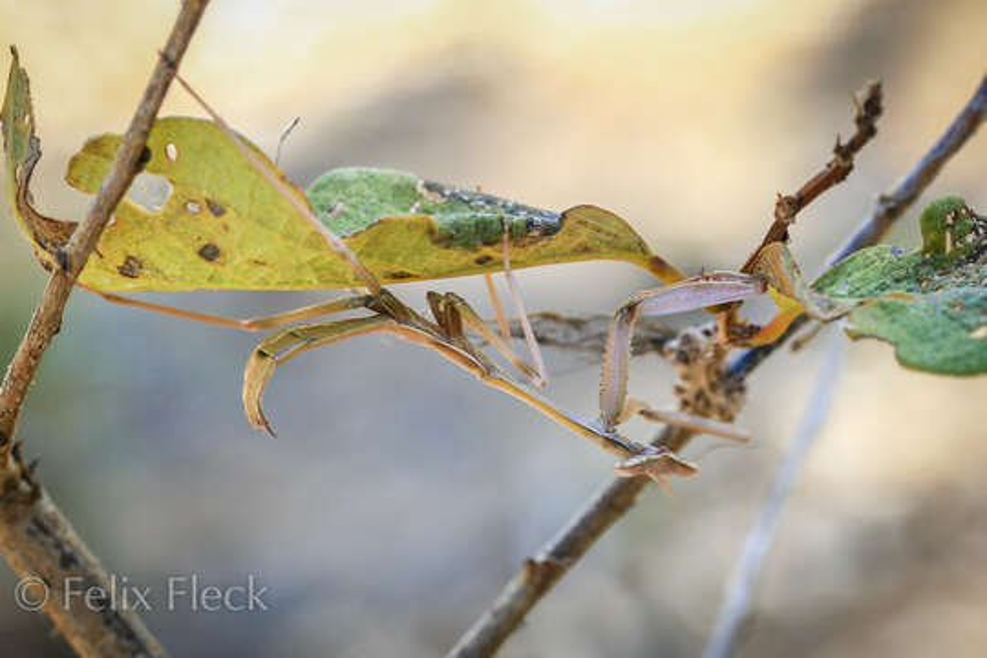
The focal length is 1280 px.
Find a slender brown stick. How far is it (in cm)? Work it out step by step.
Pixel: (828, 172)
Opposite edges: (746, 271), (880, 83)
Size in pixels = sqrt((880 - 746)^2 + (271 - 83)^2) = 231 px
Actual size: about 2.1 cm
Distance from the camera = focal length * actual size / size in pixels = 1280 * 2.1 / 231 = 11.6 cm
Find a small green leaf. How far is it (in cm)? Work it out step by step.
Pixel: (923, 293)
Opposite edges: (891, 342), (973, 212)
Size in pixels = sqrt((973 - 891)^2 + (342 - 212)^2) = 154 px
Actual size: about 1.3 cm
Distance from the camera = focal length * actual size / size in pixels = 1280 * 1.3 / 154 = 10.8 cm
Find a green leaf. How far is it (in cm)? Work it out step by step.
Pixel: (346, 200)
Opposite edges: (66, 178), (680, 276)
Size in pixels = sqrt((680 - 66)^2 + (276 - 178)^2) = 622 px
Actual size: about 5.7 cm
Distance from the camera = focal length * actual size / size in pixels = 1280 * 5.7 / 622 = 11.7 cm
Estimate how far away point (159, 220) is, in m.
0.115
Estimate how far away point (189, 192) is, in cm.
11.2
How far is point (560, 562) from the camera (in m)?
0.153
